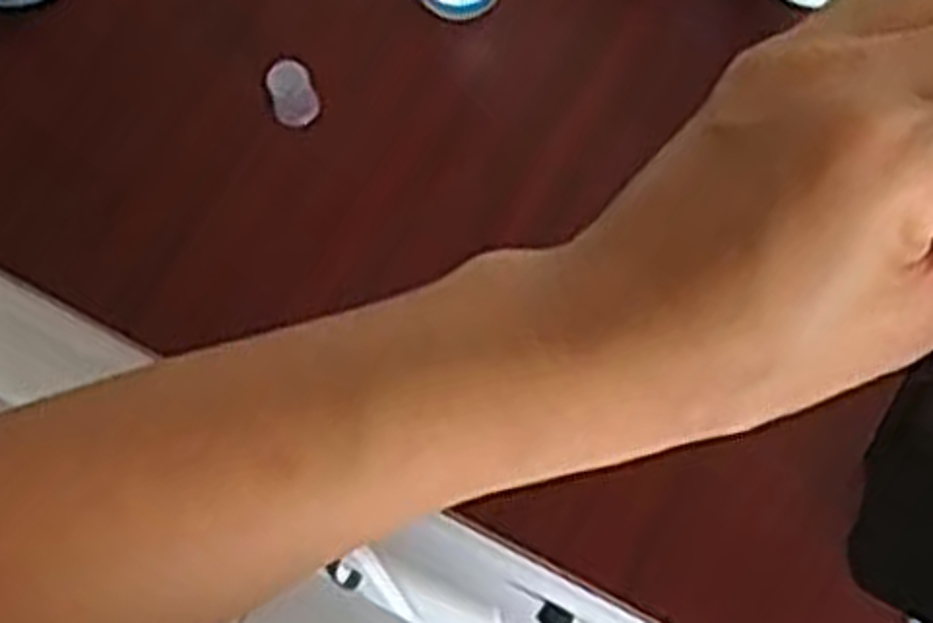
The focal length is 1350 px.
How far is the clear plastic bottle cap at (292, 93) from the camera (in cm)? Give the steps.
Opposite edges: (279, 59), (305, 129)
Real size ≈ 3.3 cm
Size in the image = sqrt((305 - 279)^2 + (129 - 59)^2) = 75 px
Distance from the camera = focal length * real size / size in the image = 1350 * 3.3 / 75 = 59.4 cm
